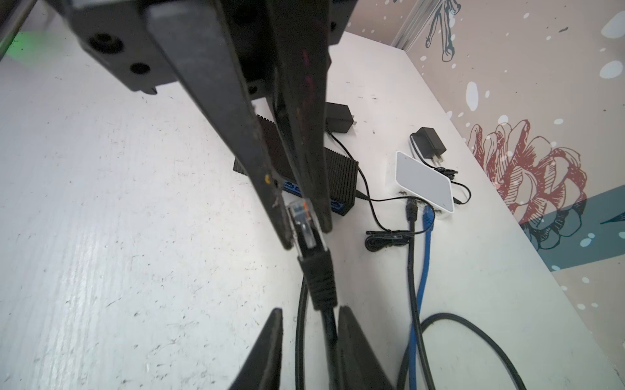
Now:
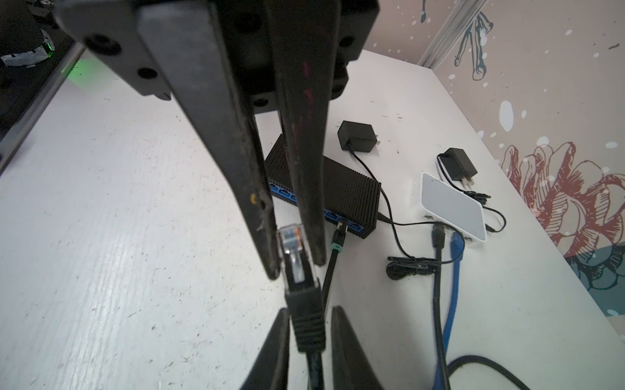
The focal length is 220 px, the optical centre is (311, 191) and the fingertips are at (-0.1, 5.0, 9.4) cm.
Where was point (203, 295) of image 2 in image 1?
[187, 279]
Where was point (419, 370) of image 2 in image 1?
[395, 330]
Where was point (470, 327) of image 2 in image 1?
[439, 288]
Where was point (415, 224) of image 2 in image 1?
[391, 199]
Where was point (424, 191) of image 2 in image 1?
[399, 169]
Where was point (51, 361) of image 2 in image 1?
[25, 356]
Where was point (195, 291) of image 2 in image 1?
[178, 275]
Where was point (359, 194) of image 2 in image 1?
[338, 173]
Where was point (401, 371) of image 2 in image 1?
[380, 332]
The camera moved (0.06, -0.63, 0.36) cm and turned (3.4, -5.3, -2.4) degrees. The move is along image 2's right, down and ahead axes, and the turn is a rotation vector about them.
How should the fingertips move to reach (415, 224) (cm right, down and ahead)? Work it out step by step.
Match in image 1: (391, 199)
Lens distortion: small
Without the rotation = (391, 199) rotated by (-3.4, 5.3, 2.4) degrees = (415, 217)
Parallax in y = 217 - 224 = -7 px, too small to triangulate
Depth ≈ 28.2 cm
Right of the camera ≈ 13.4 cm
Down from the camera ≈ 3.9 cm
Offset = (right, down, depth) - fingertips = (13.4, 3.9, 28.2) - (-0.1, 5.0, 9.4) = (13.5, -1.1, 18.8) cm
Would the fingertips close on that exact spot? no
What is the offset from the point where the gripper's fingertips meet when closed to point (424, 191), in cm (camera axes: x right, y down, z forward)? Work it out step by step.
Match in image 1: (399, 169)
Lens distortion: small
Without the rotation = (399, 169) rotated by (-3.4, 5.3, 2.4) degrees = (424, 186)
Parallax in y = 186 - 191 = -5 px, too small to triangulate
Depth ≈ 30.4 cm
Right of the camera = (x - centre x) · depth / focal length = (424 - 311) · 30.4 / 220 = 15.6 cm
Down from the camera = (y - centre y) · depth / focal length = (191 - 191) · 30.4 / 220 = 0.0 cm
Offset = (right, down, depth) - fingertips = (15.6, 0.0, 30.4) - (-0.1, 5.0, 9.4) = (15.7, -5.0, 21.0) cm
Would the fingertips close on that exact spot? no
